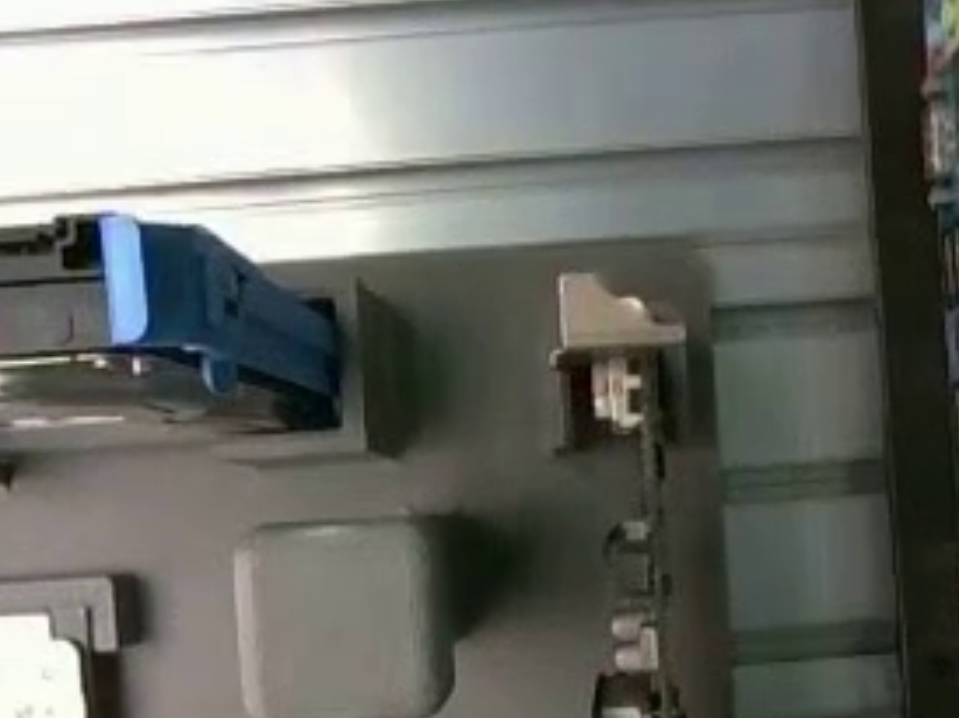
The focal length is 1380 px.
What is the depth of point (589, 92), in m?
0.336
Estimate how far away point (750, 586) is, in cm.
34.1
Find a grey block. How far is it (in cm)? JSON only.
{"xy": [344, 604], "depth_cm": 19.3}
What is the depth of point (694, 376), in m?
0.335
